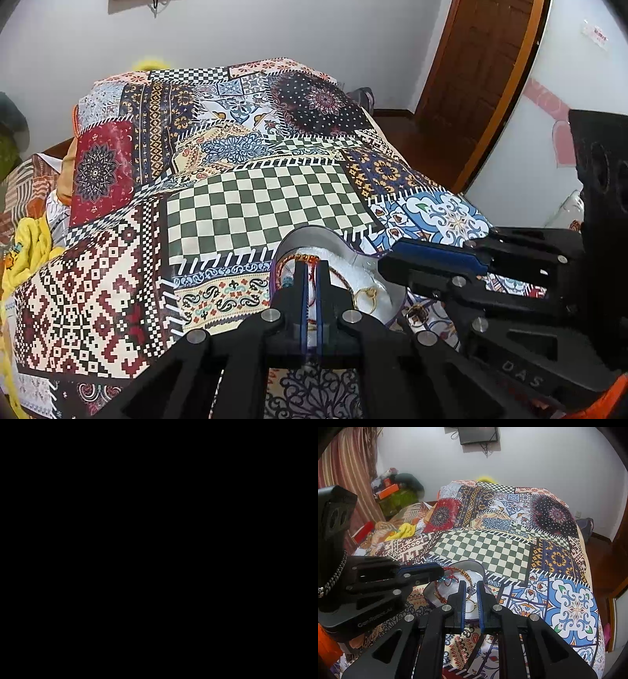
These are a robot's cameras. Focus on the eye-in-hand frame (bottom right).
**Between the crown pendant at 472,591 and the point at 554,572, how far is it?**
About 0.172 m apart.

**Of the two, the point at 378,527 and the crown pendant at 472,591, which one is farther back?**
The point at 378,527 is further.

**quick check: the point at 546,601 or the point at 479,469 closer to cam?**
Closer: the point at 546,601

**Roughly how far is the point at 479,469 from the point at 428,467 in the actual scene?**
About 0.676 m apart.

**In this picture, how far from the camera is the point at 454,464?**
About 1.119 m from the camera.

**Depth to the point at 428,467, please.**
1.202 m or so.

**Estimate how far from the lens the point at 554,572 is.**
It's 0.196 m away.

